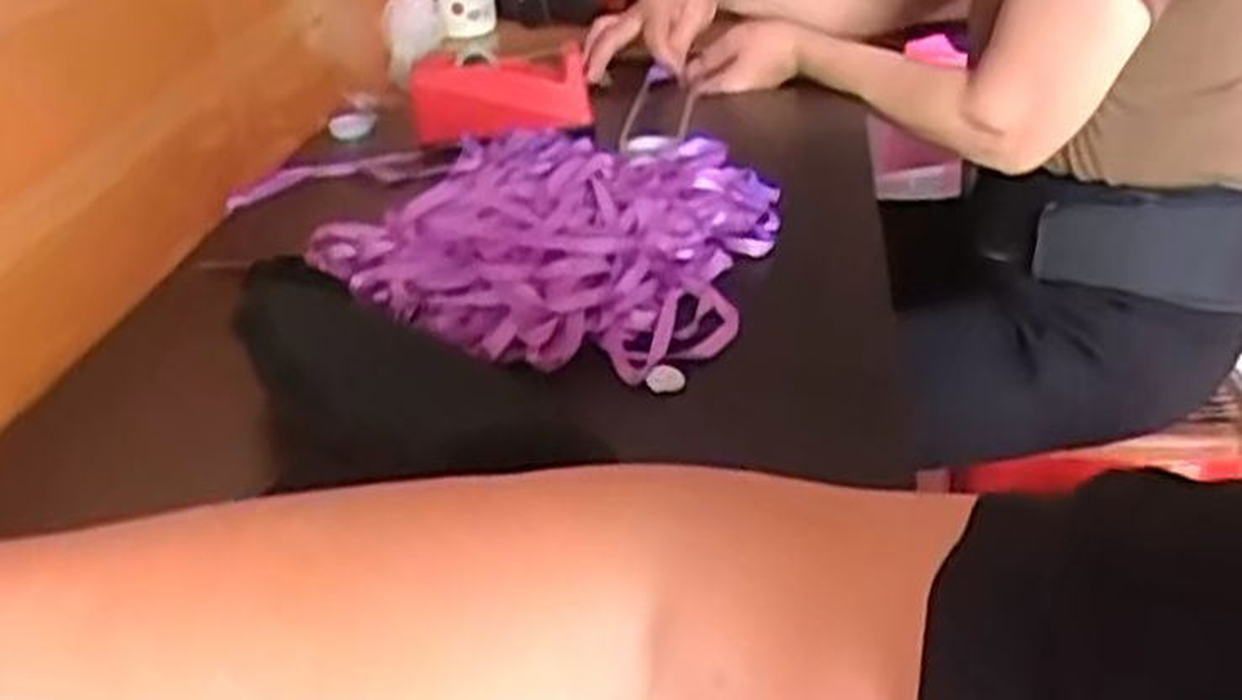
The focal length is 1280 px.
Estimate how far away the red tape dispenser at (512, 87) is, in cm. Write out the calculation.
Endpoints: (410, 103), (588, 83)
Physical size ~ 14.8 cm
Size in the image = sqrt((588 - 410)**2 + (103 - 83)**2) = 179 px
Depth = focal length * physical size / size in the image = 1280 * 14.8 / 179 = 105.8 cm
